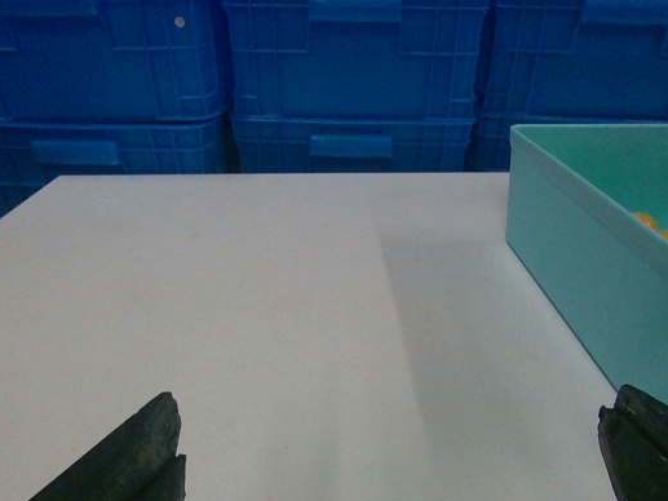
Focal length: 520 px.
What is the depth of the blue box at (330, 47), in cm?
60.2
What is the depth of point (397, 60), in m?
0.604
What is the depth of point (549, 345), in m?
0.343
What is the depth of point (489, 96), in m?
0.662
